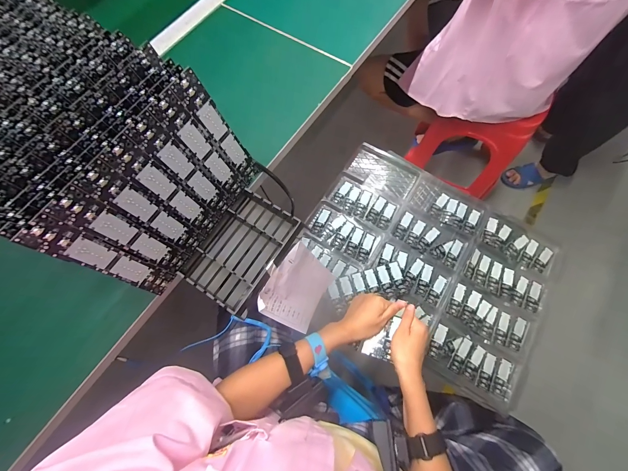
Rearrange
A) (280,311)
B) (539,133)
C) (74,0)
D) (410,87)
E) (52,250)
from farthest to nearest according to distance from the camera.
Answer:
(539,133)
(410,87)
(74,0)
(280,311)
(52,250)

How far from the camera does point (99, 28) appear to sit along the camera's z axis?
0.287 metres

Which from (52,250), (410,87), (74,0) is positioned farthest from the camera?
(410,87)

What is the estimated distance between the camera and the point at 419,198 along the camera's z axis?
0.679 metres

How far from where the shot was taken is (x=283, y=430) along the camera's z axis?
29.9 cm

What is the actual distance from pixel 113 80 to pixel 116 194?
10.8cm

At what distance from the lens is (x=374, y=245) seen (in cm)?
63.9

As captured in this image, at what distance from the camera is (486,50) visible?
639 mm

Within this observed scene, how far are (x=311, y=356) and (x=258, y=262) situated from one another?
0.165 m

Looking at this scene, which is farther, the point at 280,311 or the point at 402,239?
the point at 402,239

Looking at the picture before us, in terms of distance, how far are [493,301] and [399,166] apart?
0.378 meters

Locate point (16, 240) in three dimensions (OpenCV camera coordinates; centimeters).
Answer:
(-22.4, 0.4, 20.7)

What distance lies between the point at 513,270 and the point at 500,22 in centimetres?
53.8

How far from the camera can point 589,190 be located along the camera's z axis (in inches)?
49.69

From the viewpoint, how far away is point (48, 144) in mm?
240

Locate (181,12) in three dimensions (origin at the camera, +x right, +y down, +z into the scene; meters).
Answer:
(-0.256, -0.430, 0.531)

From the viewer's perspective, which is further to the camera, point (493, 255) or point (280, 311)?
point (493, 255)

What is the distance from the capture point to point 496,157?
2.918 ft

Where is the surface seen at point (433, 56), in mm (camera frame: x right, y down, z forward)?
(319, -479, 735)

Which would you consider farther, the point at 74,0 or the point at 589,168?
the point at 589,168

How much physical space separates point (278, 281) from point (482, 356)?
18.75 inches

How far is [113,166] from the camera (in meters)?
0.237

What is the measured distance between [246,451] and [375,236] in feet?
1.591
